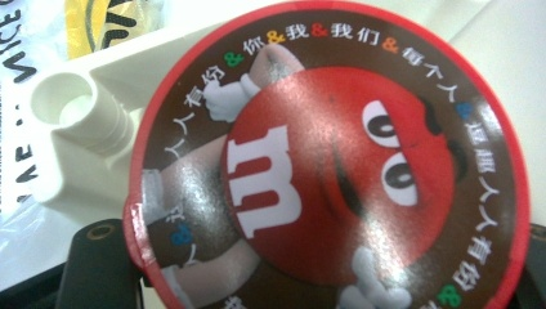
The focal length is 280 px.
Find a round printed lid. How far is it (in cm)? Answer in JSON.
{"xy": [329, 195], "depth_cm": 3.8}
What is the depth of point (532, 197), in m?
0.14
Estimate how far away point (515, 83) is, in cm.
13.2
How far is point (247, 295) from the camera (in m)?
0.04
